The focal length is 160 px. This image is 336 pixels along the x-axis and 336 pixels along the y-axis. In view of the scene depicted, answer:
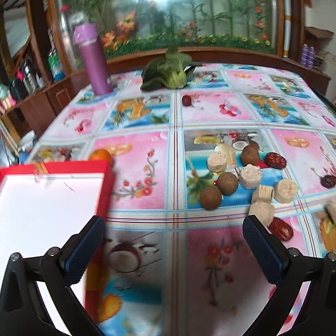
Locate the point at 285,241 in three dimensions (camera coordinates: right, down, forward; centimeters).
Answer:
(11.4, 7.1, 11.5)

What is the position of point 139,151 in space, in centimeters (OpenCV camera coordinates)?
(-3.9, -2.3, 22.1)

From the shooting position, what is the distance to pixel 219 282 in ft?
0.345

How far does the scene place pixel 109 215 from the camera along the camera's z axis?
161mm

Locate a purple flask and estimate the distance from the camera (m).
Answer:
(93, 62), 0.331 m

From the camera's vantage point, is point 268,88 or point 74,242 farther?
point 268,88

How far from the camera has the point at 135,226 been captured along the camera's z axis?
15.0 cm

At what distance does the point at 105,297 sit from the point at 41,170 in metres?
0.178

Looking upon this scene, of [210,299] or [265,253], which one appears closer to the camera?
[265,253]

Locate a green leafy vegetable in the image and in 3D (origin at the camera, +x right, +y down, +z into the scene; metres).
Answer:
(170,70), at (0.003, -0.211, 0.308)

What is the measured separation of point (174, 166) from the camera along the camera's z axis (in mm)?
196

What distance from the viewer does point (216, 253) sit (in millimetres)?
124

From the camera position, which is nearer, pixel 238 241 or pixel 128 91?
pixel 238 241

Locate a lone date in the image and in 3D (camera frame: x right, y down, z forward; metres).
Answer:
[186,99], at (0.034, -0.127, 0.284)

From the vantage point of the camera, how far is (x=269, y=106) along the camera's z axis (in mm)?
275

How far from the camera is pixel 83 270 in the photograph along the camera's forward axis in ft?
0.224

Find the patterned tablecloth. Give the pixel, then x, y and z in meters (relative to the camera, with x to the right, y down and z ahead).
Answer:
[146, 181], at (-0.025, 0.016, 0.186)

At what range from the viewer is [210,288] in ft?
0.339

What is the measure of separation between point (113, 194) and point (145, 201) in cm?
4.0

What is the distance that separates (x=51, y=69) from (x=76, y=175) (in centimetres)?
139.9

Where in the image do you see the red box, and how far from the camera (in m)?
[37,223], 0.147 m

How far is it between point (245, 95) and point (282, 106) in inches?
3.58

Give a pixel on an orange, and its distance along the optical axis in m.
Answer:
[99,156], 0.190 m
